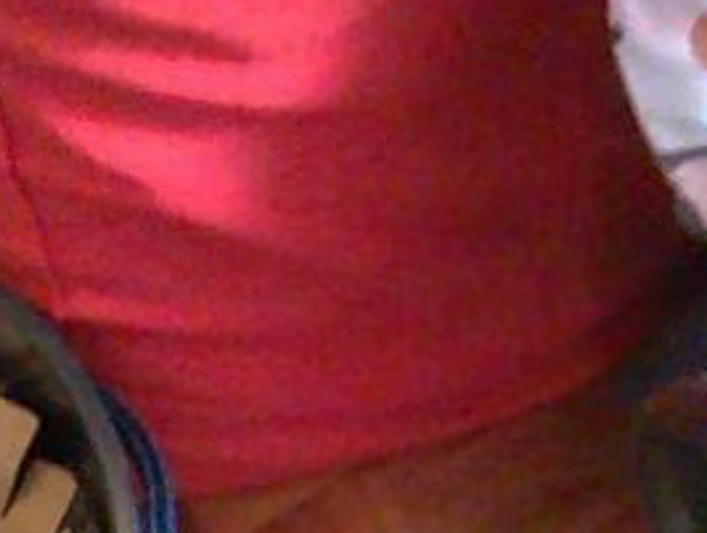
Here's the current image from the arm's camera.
From the camera, how far is the spot at [131, 86]?
319 mm

What's the front-to-back distance from the spot at [340, 54] to the spot at [406, 507], relative to the camera?
334 mm

Tell me the distance from the viewpoint to the spot at [427, 112].
408 mm

